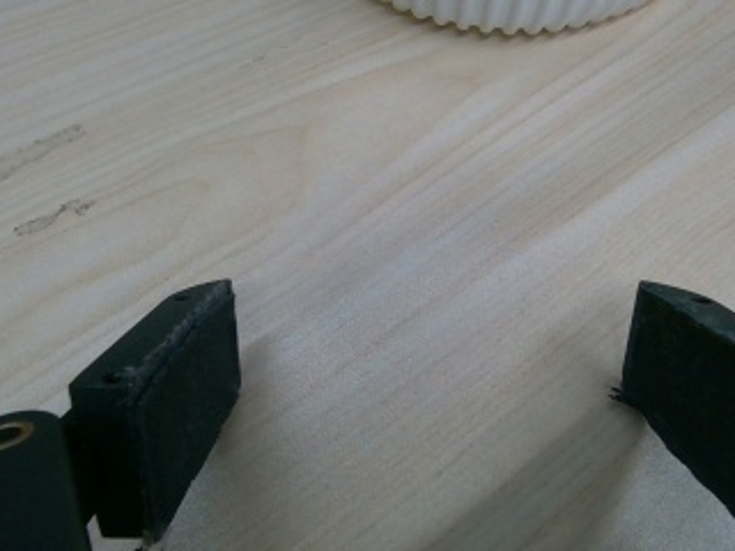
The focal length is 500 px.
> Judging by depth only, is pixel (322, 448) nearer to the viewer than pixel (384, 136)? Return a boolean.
True
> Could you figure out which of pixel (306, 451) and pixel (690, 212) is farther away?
Pixel (690, 212).
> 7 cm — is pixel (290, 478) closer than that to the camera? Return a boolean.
False
